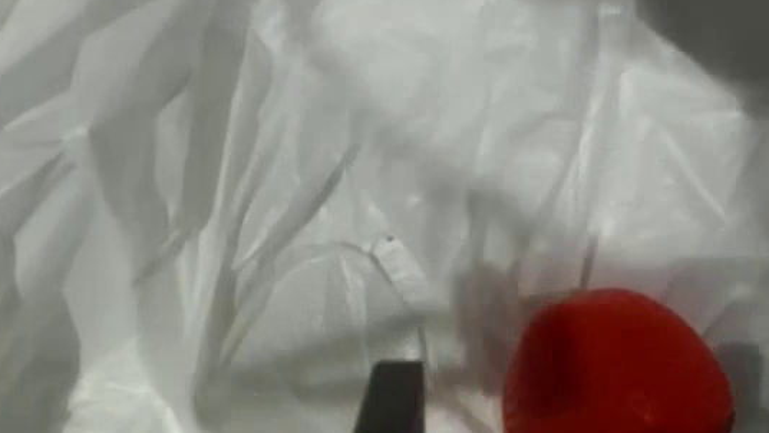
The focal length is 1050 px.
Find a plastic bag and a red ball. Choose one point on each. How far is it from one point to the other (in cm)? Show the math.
Plastic bag: pixel (637, 15), depth ≈ 21.1 cm
Red ball: pixel (617, 409), depth ≈ 19.4 cm
Offset across the image ≈ 7.7 cm
Depth offset = 21.1 - 19.4 = 1.7 cm
Straight-line distance = √(offset across the image² + depth offset²) = √(7.7² + 1.7²) = 7.9 cm
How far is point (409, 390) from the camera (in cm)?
14.4
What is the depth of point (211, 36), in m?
0.195
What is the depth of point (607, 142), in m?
0.217
